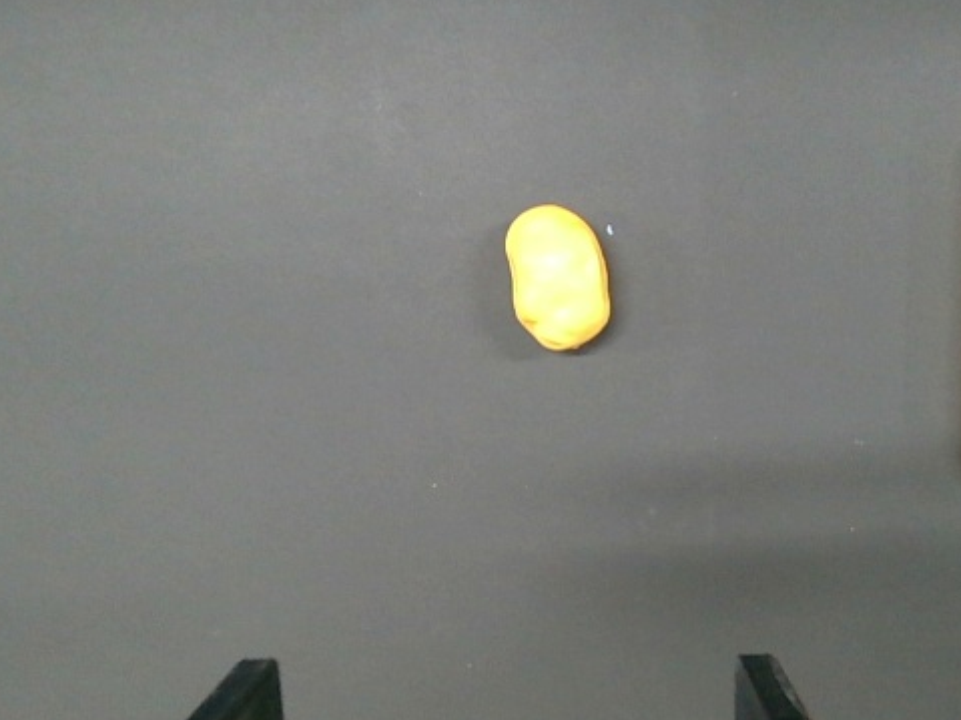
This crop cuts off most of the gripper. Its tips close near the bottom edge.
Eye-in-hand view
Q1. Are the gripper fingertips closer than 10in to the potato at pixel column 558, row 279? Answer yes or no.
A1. No.

